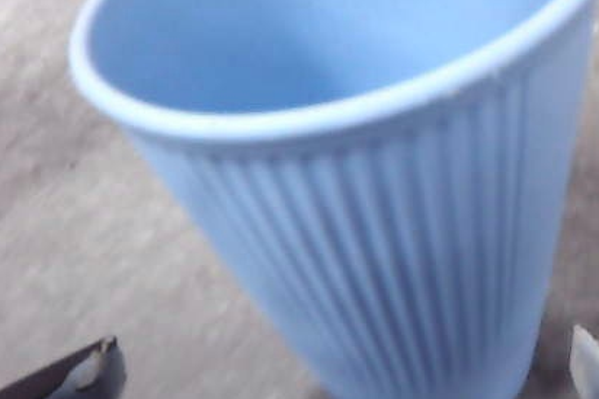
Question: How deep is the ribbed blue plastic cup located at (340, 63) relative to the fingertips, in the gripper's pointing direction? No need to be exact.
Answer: About 4 cm, forward only.

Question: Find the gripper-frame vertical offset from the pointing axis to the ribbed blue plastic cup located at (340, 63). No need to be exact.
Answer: You'd move 5 cm up.

